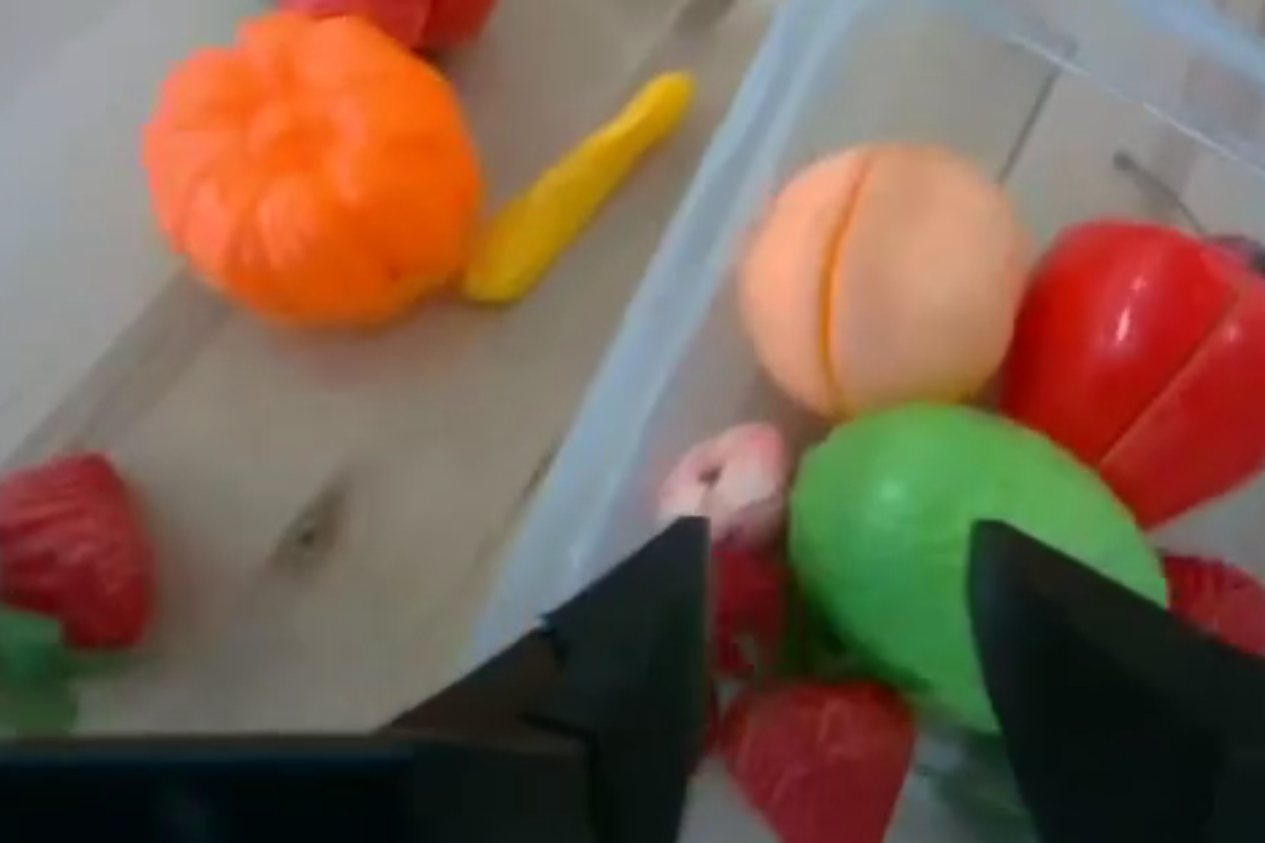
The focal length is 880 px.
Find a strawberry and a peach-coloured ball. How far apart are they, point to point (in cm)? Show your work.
Strawberry: pixel (817, 741), depth ≈ 13.4 cm
Peach-coloured ball: pixel (890, 244), depth ≈ 14.5 cm
Gap in the image plane ≈ 7.9 cm
Depth gap = 14.5 - 13.4 = 1.1 cm
Total distance = sqrt(gap in the image plane^2 + depth gap^2) = sqrt(7.9^2 + 1.1^2) = 8.0 cm
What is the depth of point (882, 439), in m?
0.14
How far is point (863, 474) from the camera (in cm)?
13.8
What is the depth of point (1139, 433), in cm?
15.3
